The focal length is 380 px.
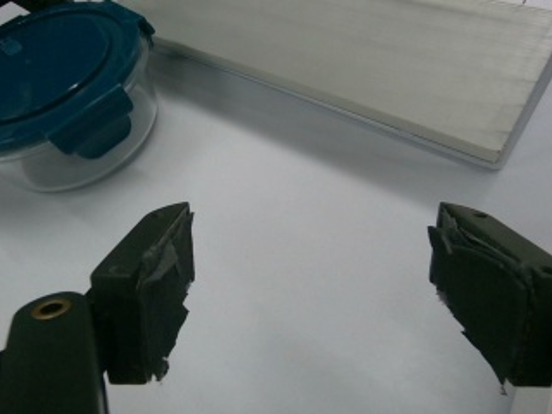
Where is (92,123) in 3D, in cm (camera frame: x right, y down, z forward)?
(-10.9, -5.0, 22.3)

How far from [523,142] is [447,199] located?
0.067m

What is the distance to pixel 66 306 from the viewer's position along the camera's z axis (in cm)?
6.6

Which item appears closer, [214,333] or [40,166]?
[214,333]

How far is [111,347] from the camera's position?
0.231 ft

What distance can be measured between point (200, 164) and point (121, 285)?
205 mm

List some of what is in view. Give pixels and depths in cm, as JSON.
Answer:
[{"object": "lid clip", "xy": [92, 130], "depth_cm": 22.5}]

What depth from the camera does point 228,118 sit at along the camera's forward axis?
288 mm

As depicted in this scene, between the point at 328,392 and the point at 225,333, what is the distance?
0.060 meters

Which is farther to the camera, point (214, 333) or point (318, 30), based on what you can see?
point (318, 30)

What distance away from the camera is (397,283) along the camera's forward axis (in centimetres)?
19.9

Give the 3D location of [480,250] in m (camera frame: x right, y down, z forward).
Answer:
(0.044, 0.009, 0.079)

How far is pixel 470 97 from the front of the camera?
9.51 inches

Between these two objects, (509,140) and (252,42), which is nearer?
(509,140)

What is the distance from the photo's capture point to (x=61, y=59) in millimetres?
243

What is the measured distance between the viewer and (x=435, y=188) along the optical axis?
0.743 ft

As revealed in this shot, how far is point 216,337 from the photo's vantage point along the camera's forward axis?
0.198 m

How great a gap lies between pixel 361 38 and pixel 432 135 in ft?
0.356
